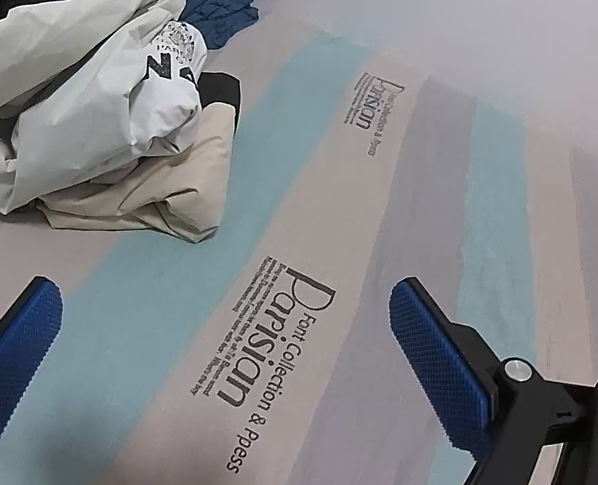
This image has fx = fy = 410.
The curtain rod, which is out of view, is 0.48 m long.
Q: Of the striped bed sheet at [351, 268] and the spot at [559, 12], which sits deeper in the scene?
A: The spot at [559, 12]
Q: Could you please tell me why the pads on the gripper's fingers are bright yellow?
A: They're actually blue, not yellow.
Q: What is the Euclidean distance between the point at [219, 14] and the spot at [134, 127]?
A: 66.1cm
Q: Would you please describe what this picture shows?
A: A gripper with blue-padded fingers is held over a striped sheet printed with the word "Parisian", with a crumpled pile of white and beige fabric at the upper left.
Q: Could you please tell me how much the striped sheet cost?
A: Sorry, the photo can't show its price.
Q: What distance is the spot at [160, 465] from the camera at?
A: 31.2cm
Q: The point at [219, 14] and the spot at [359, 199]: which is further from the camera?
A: The point at [219, 14]
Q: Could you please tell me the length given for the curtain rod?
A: 0.48 m
